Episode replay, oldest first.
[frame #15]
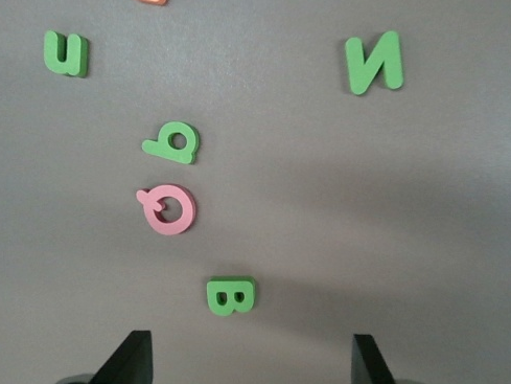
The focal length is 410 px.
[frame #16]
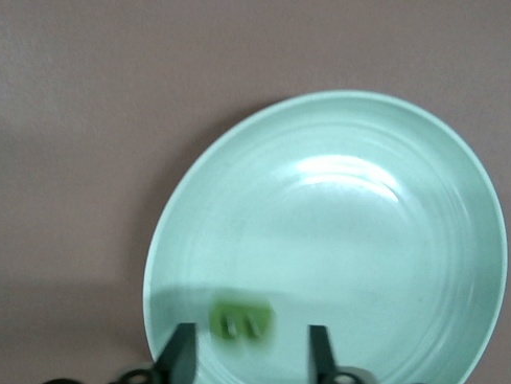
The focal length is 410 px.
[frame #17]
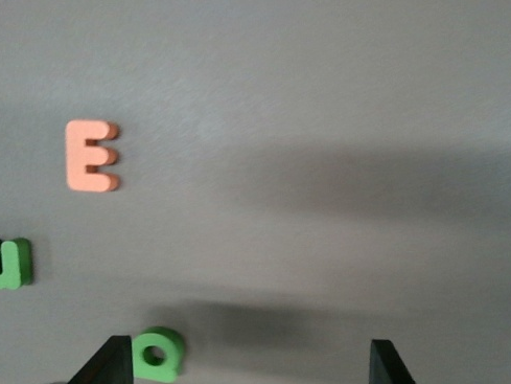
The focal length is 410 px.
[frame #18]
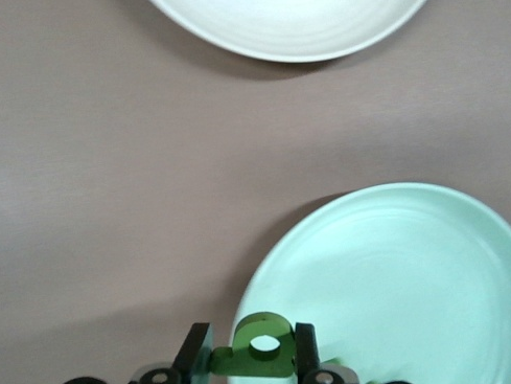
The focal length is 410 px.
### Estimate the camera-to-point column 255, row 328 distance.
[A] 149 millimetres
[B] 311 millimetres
A

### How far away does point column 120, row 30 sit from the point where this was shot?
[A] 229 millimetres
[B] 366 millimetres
A

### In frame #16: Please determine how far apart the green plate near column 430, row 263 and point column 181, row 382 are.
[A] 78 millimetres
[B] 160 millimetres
B

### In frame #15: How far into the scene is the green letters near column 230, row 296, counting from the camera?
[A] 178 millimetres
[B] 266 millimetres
B

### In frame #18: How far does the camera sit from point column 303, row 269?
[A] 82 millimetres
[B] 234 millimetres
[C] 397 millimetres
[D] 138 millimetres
B

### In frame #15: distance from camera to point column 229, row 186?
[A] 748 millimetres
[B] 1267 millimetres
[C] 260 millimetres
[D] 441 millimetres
C

